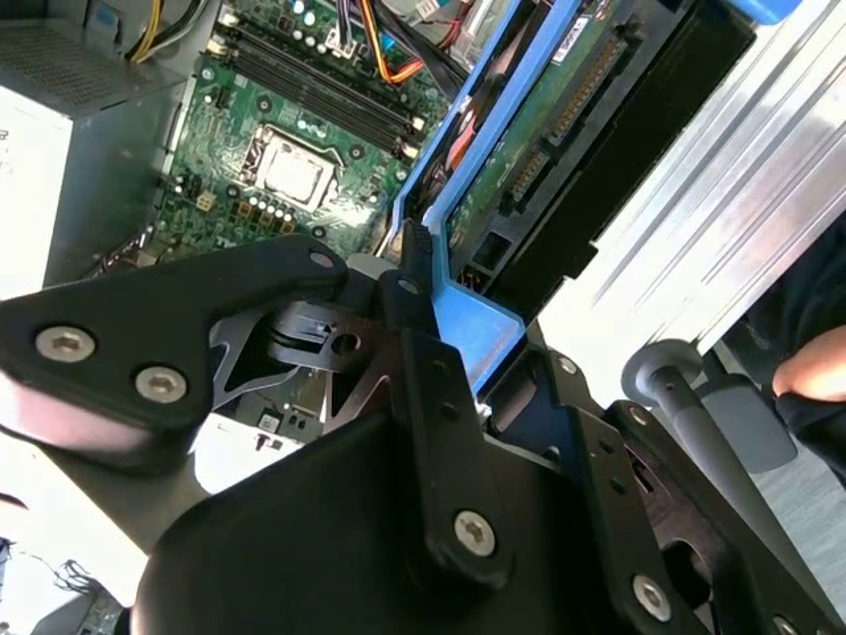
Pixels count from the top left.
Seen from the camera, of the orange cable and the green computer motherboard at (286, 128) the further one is the green computer motherboard.
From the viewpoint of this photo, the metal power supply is 27.0 centimetres away.
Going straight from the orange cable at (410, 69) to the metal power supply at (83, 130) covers 19.2 centimetres.
